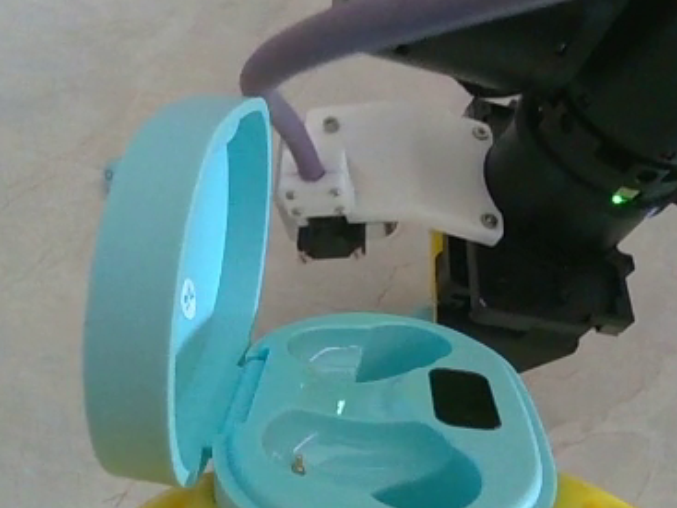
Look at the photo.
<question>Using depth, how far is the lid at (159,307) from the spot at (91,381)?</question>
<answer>Somewhere around 1.1 cm.</answer>
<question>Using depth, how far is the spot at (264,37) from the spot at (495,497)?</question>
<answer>Somewhere around 42.1 cm.</answer>
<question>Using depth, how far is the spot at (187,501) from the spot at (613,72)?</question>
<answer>Somewhere around 16.4 cm.</answer>
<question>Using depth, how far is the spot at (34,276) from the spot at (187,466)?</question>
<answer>Somewhere around 25.1 cm.</answer>
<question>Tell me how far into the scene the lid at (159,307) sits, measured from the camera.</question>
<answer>Close to 6.6 cm.</answer>
